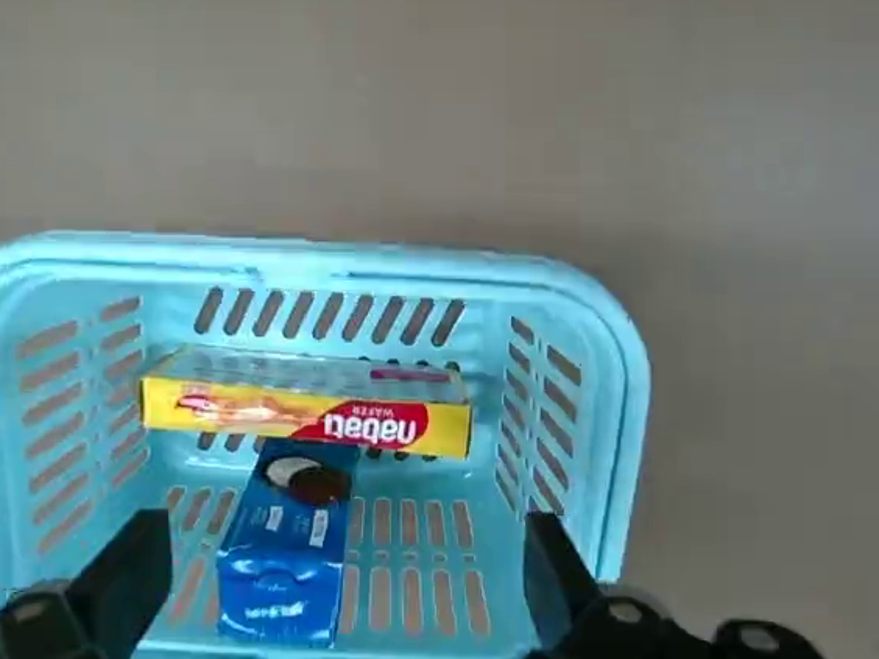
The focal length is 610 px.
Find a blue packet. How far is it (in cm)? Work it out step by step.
Location: (279, 550)
Opposite edges: (227, 534), (345, 548)
Size in the image = √((345 − 227)² + (548 − 534)²) = 119 px
Real size ≈ 6.0 cm
Depth = focal length × real size ÷ size in the image = 610 × 6.0 ÷ 119 = 30.8 cm
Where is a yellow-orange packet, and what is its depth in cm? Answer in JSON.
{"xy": [306, 405], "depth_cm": 35.6}
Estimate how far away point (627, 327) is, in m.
0.26
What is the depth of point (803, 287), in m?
0.44
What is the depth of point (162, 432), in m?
0.46
